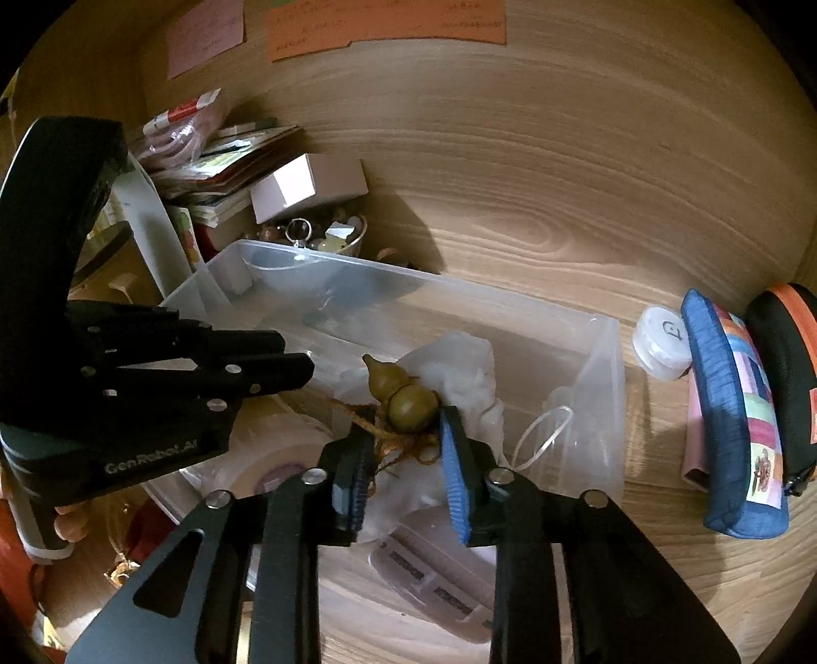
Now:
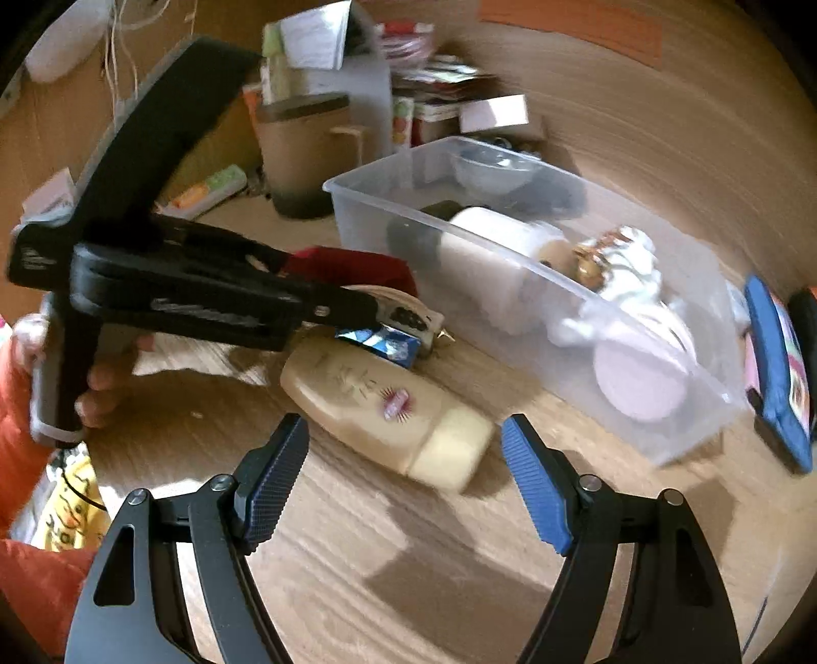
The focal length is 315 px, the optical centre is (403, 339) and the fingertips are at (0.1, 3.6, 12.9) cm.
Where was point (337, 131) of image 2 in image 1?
[112, 287]
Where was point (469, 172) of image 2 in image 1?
[266, 277]
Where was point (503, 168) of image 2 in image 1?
[302, 265]
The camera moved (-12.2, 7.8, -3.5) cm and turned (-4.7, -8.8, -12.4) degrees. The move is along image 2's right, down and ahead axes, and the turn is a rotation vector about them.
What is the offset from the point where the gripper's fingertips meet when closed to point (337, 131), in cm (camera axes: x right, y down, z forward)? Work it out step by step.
Same point in image 1: (112, 287)
Lens distortion: too large to triangulate
Depth by eye ≈ 21.9 cm
Right of the camera ≈ -5.6 cm
Down from the camera ≈ -17.5 cm
Offset = (right, down, depth) - fingertips = (-5.6, -17.5, 21.9) - (0.1, 3.6, 12.9) = (-5.7, -21.1, 9.0) cm
Between the fingers? no
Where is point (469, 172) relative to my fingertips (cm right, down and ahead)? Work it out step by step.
Same point in image 1: (266, 277)
Lens distortion: too large to triangulate
Depth by eye ≈ 27.2 cm
Right of the camera ≈ 6.4 cm
Down from the camera ≈ -16.3 cm
Offset = (right, down, depth) - fingertips = (6.4, -16.3, 27.2) - (0.1, 3.6, 12.9) = (6.3, -19.9, 14.3) cm
Between the fingers? no
